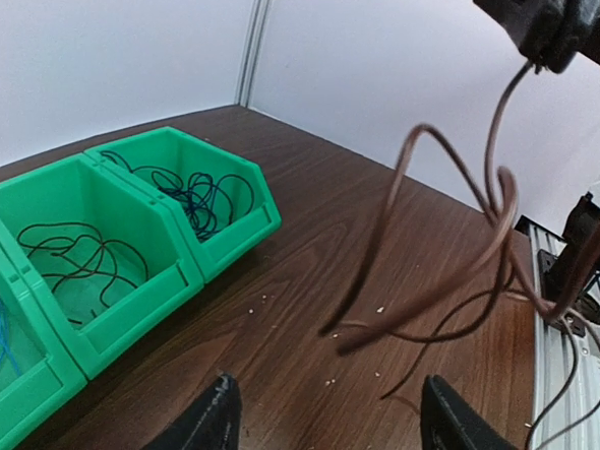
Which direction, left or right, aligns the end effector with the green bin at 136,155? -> left
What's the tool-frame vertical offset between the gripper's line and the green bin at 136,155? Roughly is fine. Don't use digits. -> up nine millimetres
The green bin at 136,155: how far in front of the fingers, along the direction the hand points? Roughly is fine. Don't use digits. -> two hundred sixty-six millimetres
